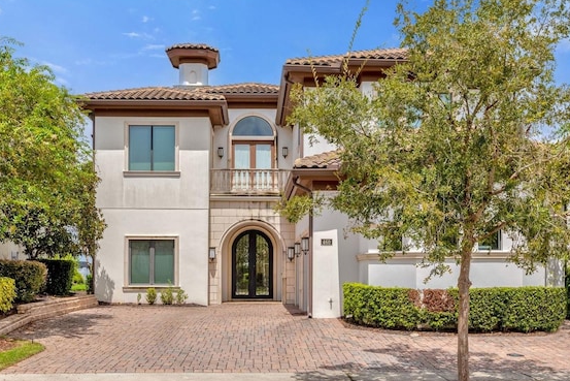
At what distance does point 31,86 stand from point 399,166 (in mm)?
9600

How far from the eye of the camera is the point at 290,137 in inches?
963

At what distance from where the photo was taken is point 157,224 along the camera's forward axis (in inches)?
863

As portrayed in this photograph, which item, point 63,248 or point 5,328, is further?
point 63,248

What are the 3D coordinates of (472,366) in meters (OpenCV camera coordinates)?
(3.27, 3.06, 11.13)

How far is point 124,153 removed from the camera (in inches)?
863

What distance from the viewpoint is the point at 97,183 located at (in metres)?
21.5

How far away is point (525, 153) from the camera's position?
7.66 meters

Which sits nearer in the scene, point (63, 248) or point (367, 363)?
point (367, 363)

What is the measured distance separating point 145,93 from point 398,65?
15156 mm

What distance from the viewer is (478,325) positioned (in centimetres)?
1477

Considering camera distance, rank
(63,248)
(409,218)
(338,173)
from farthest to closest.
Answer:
(63,248), (338,173), (409,218)

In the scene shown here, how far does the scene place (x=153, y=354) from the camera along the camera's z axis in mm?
11885

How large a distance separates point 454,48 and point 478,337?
8.67 m

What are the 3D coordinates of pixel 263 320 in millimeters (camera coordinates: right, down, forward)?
(-582, 3494, 17182)

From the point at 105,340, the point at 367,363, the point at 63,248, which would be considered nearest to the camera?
the point at 367,363

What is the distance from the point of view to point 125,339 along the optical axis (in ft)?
45.7

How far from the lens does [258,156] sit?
24.7 m

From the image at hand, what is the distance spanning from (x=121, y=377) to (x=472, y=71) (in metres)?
6.74

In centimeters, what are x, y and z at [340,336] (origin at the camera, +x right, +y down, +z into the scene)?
(125, 325, 1430)

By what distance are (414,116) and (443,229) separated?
166cm

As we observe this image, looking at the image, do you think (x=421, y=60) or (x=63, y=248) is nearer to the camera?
(x=421, y=60)

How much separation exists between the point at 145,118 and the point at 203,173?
107 inches
